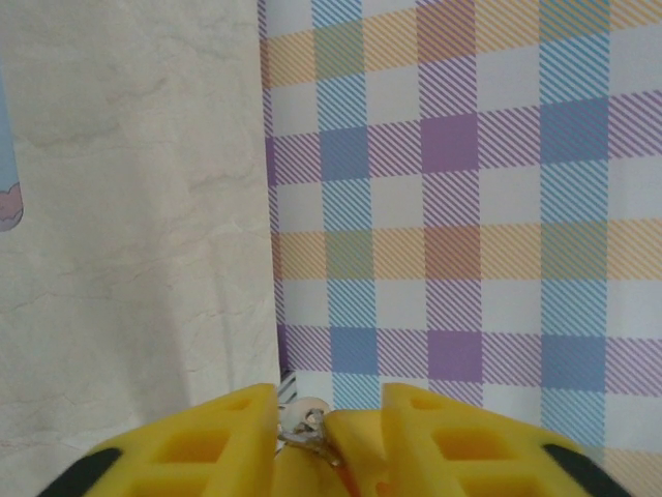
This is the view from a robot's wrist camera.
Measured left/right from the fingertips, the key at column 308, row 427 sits 0.2 inches to the left.
